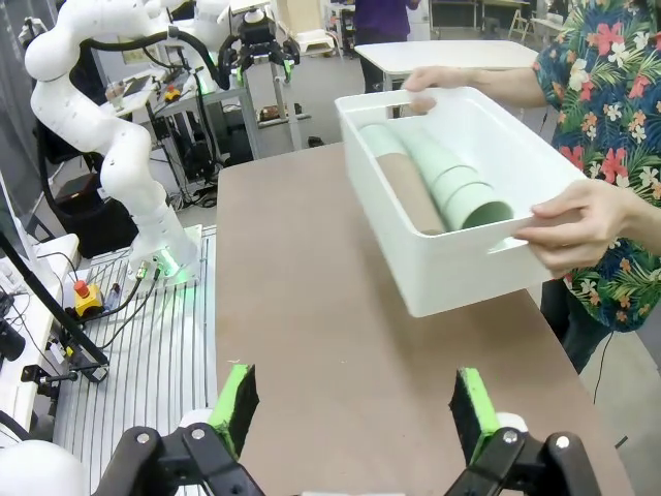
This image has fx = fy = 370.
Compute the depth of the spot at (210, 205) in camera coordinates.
8.2 feet
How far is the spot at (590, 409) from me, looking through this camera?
1.5 feet
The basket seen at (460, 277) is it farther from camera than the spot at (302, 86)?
nope
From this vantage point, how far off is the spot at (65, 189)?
6.8 feet
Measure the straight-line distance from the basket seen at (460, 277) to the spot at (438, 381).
0.7 feet
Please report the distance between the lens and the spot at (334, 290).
2.3 feet
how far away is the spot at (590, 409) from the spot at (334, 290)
1.7 feet
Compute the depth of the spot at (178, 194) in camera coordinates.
8.3 feet
